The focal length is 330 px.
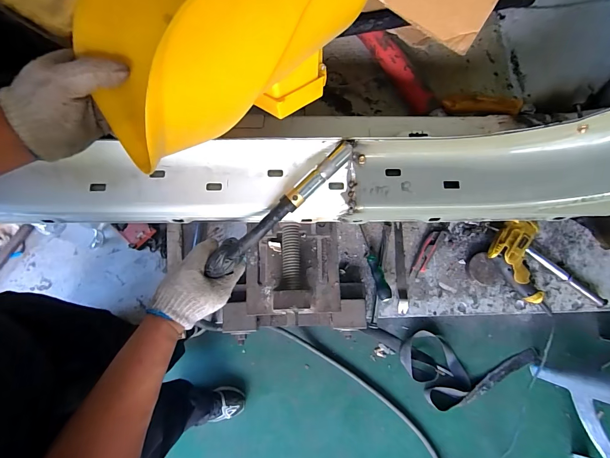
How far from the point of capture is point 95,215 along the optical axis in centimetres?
43.4

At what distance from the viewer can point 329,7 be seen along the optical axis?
277 millimetres

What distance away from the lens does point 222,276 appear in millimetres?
464

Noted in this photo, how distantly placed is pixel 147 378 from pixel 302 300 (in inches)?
9.13

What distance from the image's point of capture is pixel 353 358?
1284mm

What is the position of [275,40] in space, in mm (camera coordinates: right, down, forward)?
(-23, -144, 251)

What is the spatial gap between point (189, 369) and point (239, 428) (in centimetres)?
28.6

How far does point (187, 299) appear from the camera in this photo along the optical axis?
0.439 metres

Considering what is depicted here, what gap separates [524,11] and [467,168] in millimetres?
421

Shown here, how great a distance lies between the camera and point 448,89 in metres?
0.575

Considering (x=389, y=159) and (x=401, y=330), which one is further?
(x=401, y=330)

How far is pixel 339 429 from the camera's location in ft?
4.021

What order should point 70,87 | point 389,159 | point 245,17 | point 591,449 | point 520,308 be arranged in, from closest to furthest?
point 245,17
point 70,87
point 389,159
point 520,308
point 591,449

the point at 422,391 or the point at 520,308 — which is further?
the point at 422,391

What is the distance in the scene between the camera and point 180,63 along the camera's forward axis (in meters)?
0.217

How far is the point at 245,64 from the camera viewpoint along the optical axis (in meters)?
0.250

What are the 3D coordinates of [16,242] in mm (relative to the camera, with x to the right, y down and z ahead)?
(-743, 33, 845)

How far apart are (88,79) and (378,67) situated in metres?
0.463

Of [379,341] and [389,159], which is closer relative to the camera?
[389,159]

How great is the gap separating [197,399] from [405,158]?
108.3cm

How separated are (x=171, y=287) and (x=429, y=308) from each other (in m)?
0.636

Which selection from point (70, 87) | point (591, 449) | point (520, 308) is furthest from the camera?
point (591, 449)

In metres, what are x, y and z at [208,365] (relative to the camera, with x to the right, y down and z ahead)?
(-0.365, 0.518, 1.250)
